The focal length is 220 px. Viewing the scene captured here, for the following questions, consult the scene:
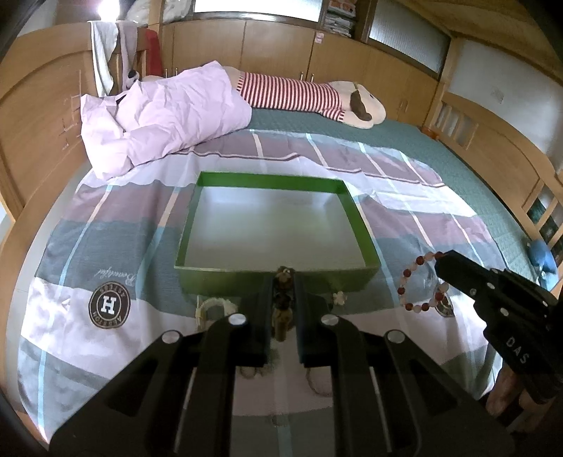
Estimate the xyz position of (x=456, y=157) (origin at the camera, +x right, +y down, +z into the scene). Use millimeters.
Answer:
(1208, -454, 1082)

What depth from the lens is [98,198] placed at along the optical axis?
0.367 m

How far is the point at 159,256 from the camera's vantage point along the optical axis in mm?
307

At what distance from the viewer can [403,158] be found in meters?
0.739

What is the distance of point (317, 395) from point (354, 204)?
0.307 meters

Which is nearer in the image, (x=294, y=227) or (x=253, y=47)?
(x=294, y=227)

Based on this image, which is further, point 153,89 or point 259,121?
point 259,121

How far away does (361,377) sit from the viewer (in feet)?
0.160

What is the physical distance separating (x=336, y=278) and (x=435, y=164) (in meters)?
0.958

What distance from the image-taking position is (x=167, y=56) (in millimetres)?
772

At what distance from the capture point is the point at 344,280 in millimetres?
285

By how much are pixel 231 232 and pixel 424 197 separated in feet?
1.909

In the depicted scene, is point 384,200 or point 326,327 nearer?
point 326,327

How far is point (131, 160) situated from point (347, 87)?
1038mm

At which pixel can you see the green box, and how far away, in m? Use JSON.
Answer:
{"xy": [246, 281], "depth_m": 0.257}

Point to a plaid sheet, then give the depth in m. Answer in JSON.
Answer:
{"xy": [106, 246], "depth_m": 0.293}

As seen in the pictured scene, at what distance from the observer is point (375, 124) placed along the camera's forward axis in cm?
104.4

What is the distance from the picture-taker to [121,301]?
23.9 centimetres

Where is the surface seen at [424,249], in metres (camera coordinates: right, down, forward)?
(0.309, 0.057, 0.393)
